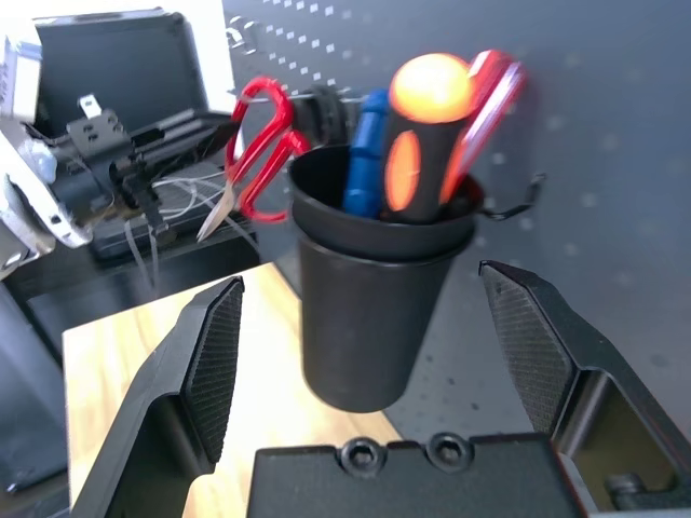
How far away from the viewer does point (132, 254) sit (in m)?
0.79

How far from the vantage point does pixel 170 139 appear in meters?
0.29

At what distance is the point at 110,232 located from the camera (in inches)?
30.31

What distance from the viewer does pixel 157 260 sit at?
2.591ft

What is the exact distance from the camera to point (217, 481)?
0.37 meters

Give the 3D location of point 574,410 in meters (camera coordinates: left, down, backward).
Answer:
(-0.047, 0.030, -0.084)

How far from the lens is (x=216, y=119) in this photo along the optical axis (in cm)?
30.8

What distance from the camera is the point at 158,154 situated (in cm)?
29.0

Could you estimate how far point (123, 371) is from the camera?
1.501 ft

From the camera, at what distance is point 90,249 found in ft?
2.56
